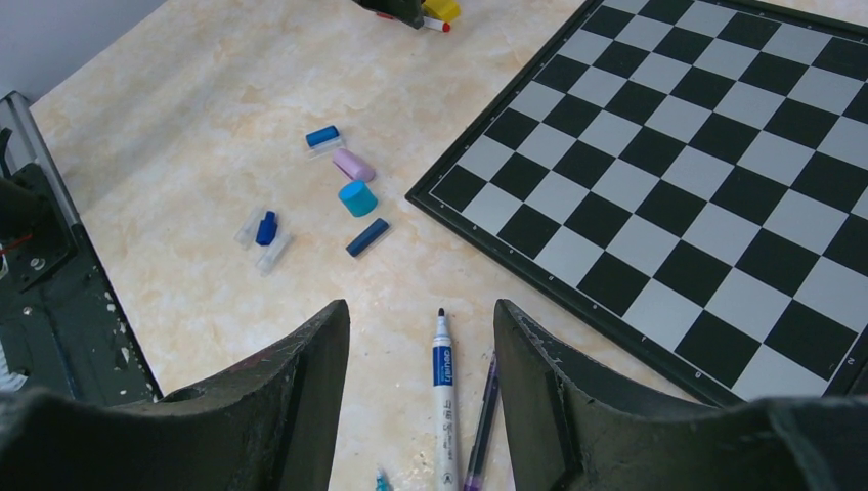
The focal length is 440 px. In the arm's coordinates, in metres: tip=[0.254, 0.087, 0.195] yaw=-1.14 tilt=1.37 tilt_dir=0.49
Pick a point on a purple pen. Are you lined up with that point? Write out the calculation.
Purple pen: at (486, 418)
Going straight down, the gripper lands at: (487, 396)
Offset right in the image ≈ -0.002 m
Offset up in the image ≈ -0.012 m
Image right, in the arm's axes = (cos(yaw), sin(yaw)) = (cos(-1.14), sin(-1.14)) = (0.418, -0.909)
Image up, in the arm's axes = (-sin(yaw), cos(yaw)) = (0.909, 0.418)
Move = offset right * image right + offset up * image up = -0.002 * (0.418, -0.909) + (-0.012) * (0.909, 0.418) = (-0.012, -0.003) m
Goal = tip + move = (0.254, 0.087) + (-0.012, -0.003) = (0.242, 0.084) m
Distance to move = sqrt((-0.012)^2 + (-0.003)^2) = 0.012 m
Lined up (within 0.02 m)? 0.012 < 0.02, so yes
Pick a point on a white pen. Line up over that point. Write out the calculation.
White pen: at (444, 368)
Going straight down, the gripper lands at: (487, 396)
Offset right in the image ≈ -0.030 m
Offset up in the image ≈ 0.021 m
Image right, in the arm's axes = (cos(yaw), sin(yaw)) = (cos(-1.14), sin(-1.14)) = (0.418, -0.909)
Image up, in the arm's axes = (-sin(yaw), cos(yaw)) = (0.909, 0.418)
Move = offset right * image right + offset up * image up = -0.030 * (0.418, -0.909) + 0.021 * (0.909, 0.418) = (0.007, 0.036) m
Goal = tip + move = (0.254, 0.087) + (0.007, 0.036) = (0.261, 0.123) m
Distance to move = sqrt(0.007^2 + 0.036^2) = 0.037 m
Already lined up (within 0.02 m)? 0.037 >= 0.02, so no
